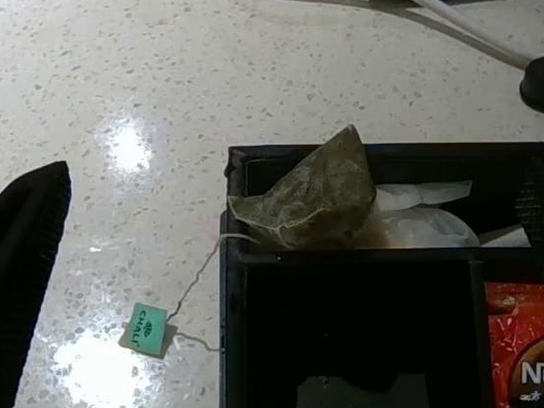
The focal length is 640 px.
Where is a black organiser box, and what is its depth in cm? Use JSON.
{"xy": [355, 326], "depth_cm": 24.0}
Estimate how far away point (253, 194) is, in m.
0.22
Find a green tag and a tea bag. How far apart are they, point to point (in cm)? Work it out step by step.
Green tag: pixel (147, 329), depth ≈ 27.4 cm
Tea bag: pixel (307, 213), depth ≈ 19.6 cm
Difference in the image plane ≈ 8.0 cm
Depth difference = 27.4 − 19.6 = 7.8 cm
Total distance = √(difference in the image plane² + depth difference²) = √(8.0² + 7.8²) = 11.2 cm
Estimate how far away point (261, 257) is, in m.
0.21
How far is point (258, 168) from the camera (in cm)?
21.7
